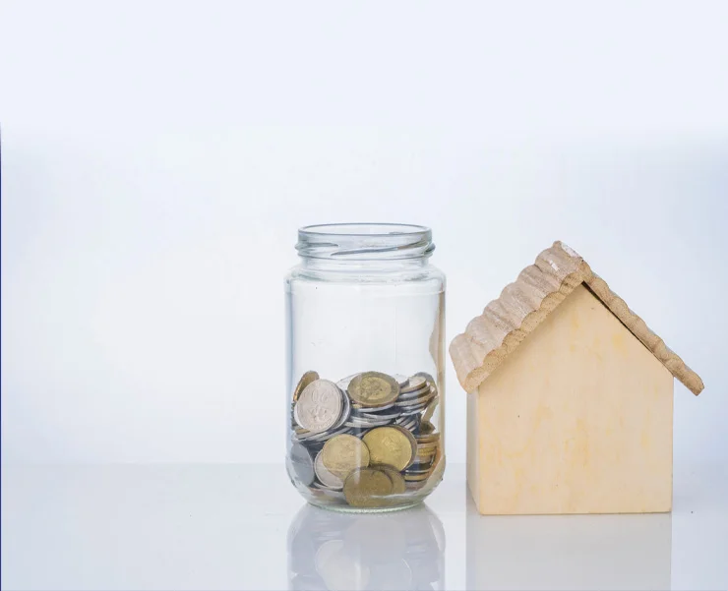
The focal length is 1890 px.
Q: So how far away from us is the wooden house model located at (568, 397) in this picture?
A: 849 mm or so.
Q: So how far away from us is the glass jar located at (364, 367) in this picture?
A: 871 mm or so.
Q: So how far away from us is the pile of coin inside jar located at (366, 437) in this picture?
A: 841 mm or so.
